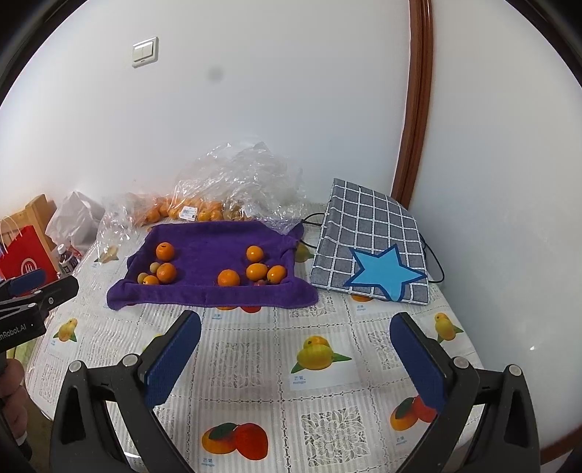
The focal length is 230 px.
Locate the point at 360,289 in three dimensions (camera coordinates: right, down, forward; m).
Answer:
(0.125, 0.093, 0.384)

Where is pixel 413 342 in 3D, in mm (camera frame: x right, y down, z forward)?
(51, 44, 78)

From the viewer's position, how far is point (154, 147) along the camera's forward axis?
569 millimetres

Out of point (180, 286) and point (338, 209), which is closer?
point (180, 286)

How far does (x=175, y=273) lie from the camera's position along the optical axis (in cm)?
39.6

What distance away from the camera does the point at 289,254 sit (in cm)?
43.4

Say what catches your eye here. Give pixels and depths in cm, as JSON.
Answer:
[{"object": "blue star", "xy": [368, 251], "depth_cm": 46.5}, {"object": "purple towel", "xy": [210, 251], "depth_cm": 47.6}]

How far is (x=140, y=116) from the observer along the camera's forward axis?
506 millimetres

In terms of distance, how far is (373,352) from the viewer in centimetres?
29.7

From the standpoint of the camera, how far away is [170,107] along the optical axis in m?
0.51

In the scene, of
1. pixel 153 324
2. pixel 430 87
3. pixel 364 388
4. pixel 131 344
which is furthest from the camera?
pixel 430 87

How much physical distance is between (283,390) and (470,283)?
0.47 meters

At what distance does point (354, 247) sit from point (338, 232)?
4.9cm

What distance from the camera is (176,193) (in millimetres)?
592

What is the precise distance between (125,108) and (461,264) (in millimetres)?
1042

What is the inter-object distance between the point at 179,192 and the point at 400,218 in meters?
0.61

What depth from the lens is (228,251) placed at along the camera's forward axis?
0.48 meters
